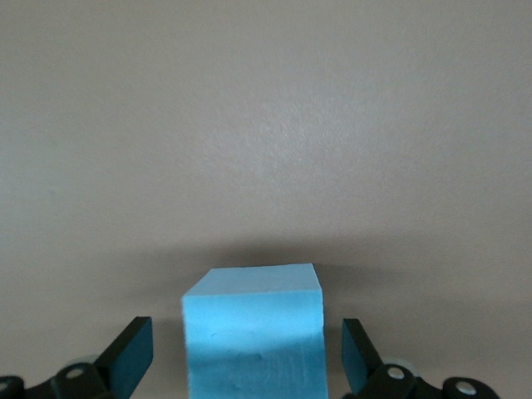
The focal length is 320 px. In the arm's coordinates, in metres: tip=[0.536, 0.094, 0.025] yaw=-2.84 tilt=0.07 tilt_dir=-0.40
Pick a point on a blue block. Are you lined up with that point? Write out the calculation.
Blue block: pixel (253, 319)
Spot straight below the gripper: (248, 324)
Error right in the picture ≈ 0.006 m
Error up in the picture ≈ 0.017 m
Picture right, in the arm's axes = (cos(yaw), sin(yaw)) = (cos(-2.84), sin(-2.84)) = (-0.955, -0.297)
Picture up, in the arm's axes = (-sin(yaw), cos(yaw)) = (0.297, -0.955)
Move = error right × picture right + error up × picture up = 0.006 × (-0.955, -0.297) + 0.017 × (0.297, -0.955) = (-0.001, -0.018) m
New position = tip + move = (0.536, 0.094) + (-0.001, -0.018) = (0.535, 0.076) m
Distance to move = √((-0.001)² + (-0.018)²) = 0.018 m
Lined up (within 0.02 m)? 0.018 < 0.02, so yes
